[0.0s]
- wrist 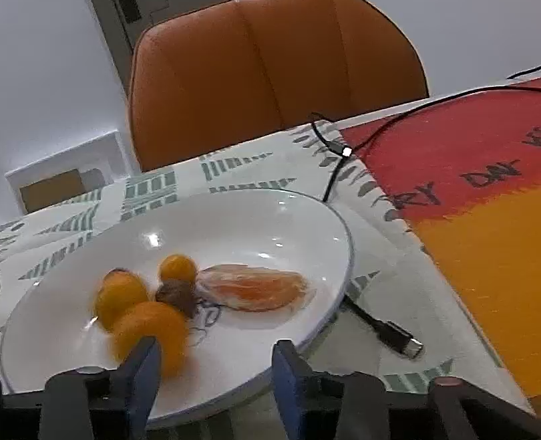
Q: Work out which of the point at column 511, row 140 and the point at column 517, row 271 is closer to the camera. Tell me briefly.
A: Should be the point at column 517, row 271.
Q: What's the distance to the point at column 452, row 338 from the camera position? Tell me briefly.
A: Somewhere near 21.4 centimeters.
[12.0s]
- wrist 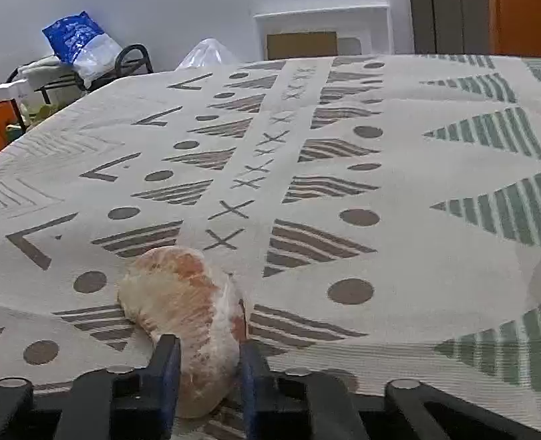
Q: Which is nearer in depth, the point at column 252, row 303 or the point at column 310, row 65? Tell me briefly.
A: The point at column 252, row 303, it seems.
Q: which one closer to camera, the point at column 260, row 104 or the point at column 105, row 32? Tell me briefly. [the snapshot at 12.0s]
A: Going with the point at column 260, row 104.
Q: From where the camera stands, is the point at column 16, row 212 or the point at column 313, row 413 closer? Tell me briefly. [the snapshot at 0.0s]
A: Should be the point at column 313, row 413.
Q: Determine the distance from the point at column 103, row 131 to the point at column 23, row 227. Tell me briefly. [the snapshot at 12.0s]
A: Roughly 14.8 centimeters.
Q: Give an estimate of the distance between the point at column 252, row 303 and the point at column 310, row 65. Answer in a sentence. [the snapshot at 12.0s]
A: It comes to 30.4 centimeters.
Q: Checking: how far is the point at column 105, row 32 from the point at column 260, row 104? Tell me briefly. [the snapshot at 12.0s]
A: Approximately 170.8 centimeters.
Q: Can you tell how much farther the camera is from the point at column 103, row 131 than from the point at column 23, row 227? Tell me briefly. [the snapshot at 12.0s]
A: Roughly 12.4 centimeters.
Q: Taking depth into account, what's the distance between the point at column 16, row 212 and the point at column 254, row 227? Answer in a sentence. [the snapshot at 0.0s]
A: The distance is about 169.2 centimeters.
